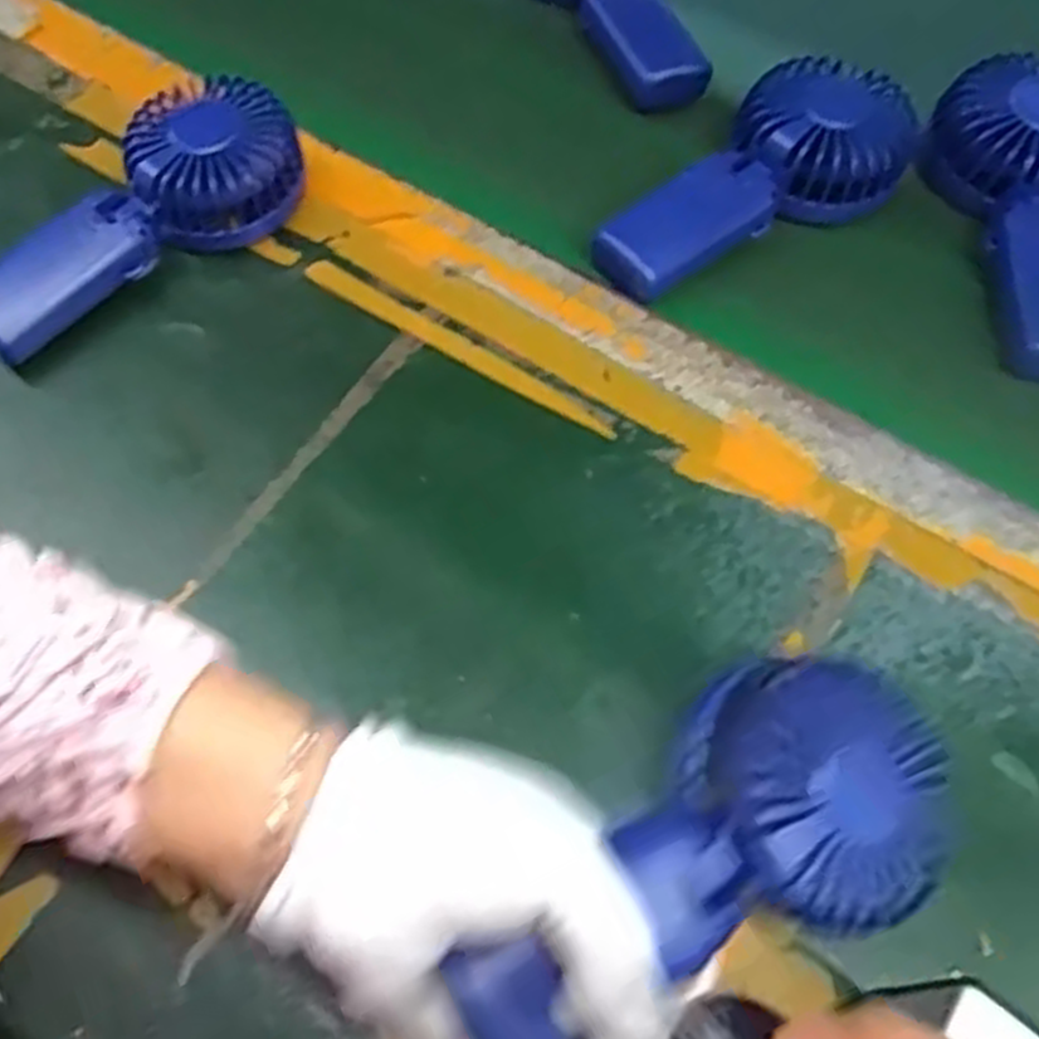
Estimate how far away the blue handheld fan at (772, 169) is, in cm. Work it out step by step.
Edges: (639, 302), (886, 74)
True span ≈ 16.9 cm
Span in pixels = √((886 − 639)² + (302 − 74)²) = 336 px
Focal length ≈ 990 px
Depth = focal length × true span ÷ span in pixels = 990 × 16.9 ÷ 336 = 49.8 cm
